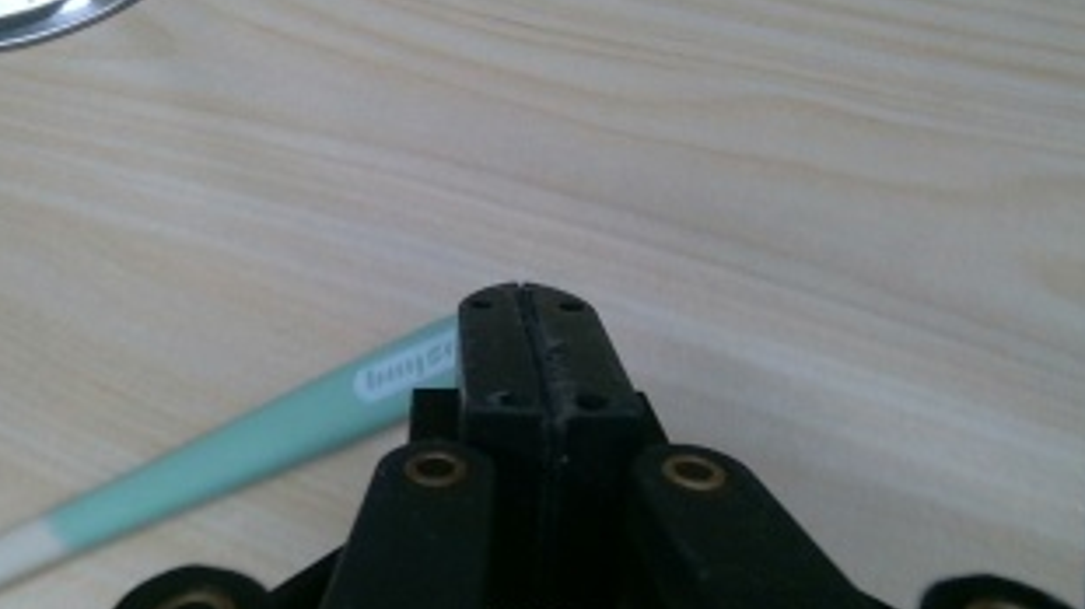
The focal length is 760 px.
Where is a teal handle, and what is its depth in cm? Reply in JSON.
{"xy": [348, 400], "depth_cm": 15.1}
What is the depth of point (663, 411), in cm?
15.0
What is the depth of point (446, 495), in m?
0.067
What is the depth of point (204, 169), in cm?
18.0
